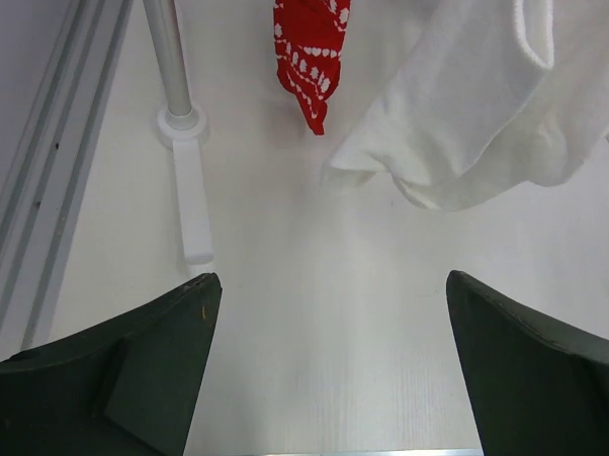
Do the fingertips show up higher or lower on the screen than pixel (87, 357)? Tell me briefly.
The fingertips are higher in the image.
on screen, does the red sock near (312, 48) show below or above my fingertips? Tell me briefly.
The red sock near (312, 48) appears above the fingertips in the photo.
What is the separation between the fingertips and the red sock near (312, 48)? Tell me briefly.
Roughly 30.5cm.
